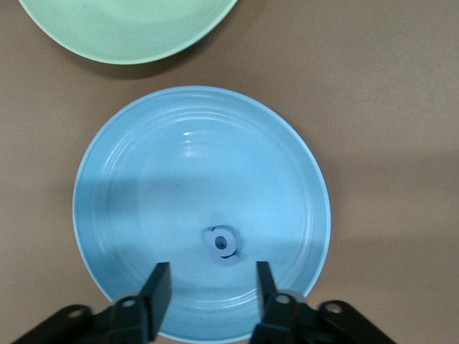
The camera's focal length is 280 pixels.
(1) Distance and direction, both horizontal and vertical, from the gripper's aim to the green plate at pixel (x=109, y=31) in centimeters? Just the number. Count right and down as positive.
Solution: -8.2, -16.2
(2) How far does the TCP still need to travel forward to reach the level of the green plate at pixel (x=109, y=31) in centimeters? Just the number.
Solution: 6.7
